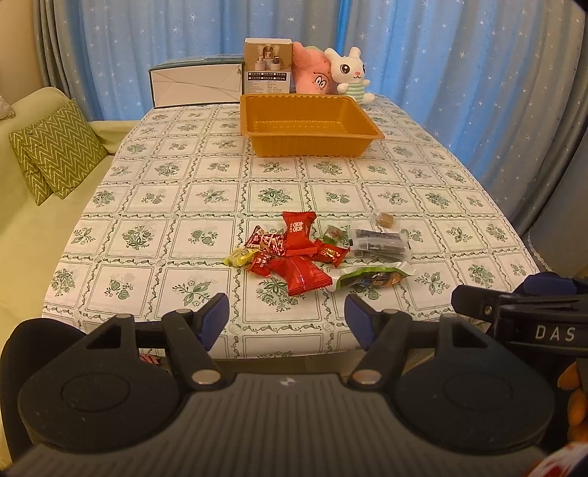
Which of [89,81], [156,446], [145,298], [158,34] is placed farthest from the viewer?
[89,81]

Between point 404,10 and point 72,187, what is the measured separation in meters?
1.512

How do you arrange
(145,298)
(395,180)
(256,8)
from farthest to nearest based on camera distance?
1. (256,8)
2. (395,180)
3. (145,298)

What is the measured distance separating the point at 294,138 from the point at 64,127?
1134 mm

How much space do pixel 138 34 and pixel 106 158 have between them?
0.622m

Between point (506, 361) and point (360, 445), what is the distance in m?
0.050

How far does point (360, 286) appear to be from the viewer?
1.052 ft

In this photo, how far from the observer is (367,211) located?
418 millimetres

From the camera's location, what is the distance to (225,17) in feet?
2.647

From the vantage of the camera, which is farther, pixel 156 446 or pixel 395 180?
pixel 395 180

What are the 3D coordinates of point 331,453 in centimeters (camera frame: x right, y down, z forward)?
(0.8, 4.0, 3.7)

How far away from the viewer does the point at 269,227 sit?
38.2cm

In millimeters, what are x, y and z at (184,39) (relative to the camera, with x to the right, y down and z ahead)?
(-409, -772, 840)

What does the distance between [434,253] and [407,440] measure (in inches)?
14.86

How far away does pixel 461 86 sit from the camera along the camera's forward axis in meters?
0.791

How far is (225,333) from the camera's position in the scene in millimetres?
272

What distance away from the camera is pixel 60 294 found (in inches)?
10.59

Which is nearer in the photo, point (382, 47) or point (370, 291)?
point (370, 291)

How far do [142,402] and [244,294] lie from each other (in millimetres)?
262

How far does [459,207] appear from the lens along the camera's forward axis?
44.4 cm

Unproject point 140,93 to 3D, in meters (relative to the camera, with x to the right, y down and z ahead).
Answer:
(-0.700, -0.663, 1.055)

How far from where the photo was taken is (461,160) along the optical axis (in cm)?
106.1

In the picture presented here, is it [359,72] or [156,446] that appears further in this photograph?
[359,72]
